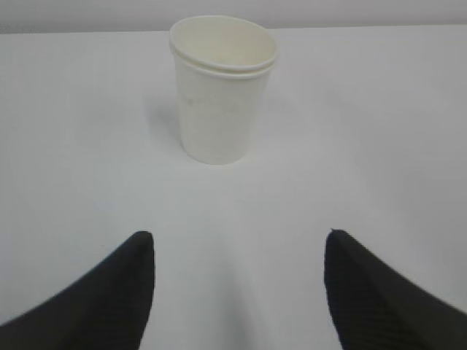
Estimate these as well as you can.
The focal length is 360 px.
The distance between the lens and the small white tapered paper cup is 217 millimeters.
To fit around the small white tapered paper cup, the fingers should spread 60 millimeters.
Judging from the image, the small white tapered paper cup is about 104 millimeters long.
